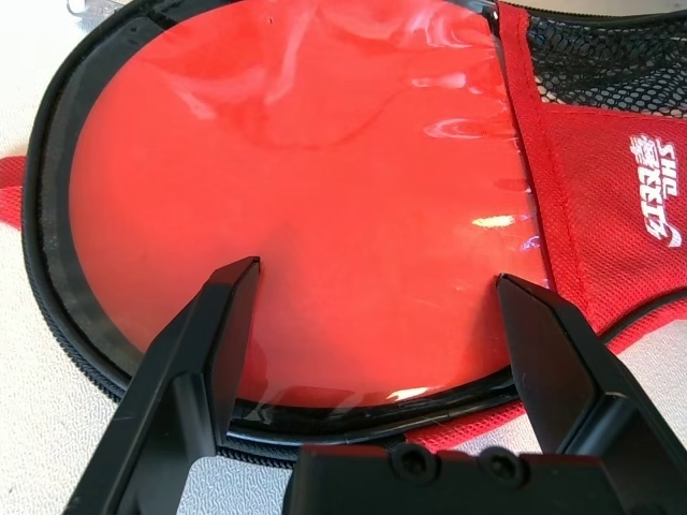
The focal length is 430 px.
Please report the distance between the lens and the red paddle at pixel [323, 194]. In meters, please. Use a full sentence.
The estimated depth of the red paddle at pixel [323, 194] from the camera is 0.141 m.
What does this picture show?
A black gripper is positioned over a red and black zippered case with a clear window and a mesh pocket, lying on a pale surface.
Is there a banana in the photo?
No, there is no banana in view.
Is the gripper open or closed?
It is open.
Work out whether point [323, 263] or point [495, 59] is the more distant one. Use a full sentence.
Between point [323, 263] and point [495, 59], the more distant from the lens is point [495, 59].
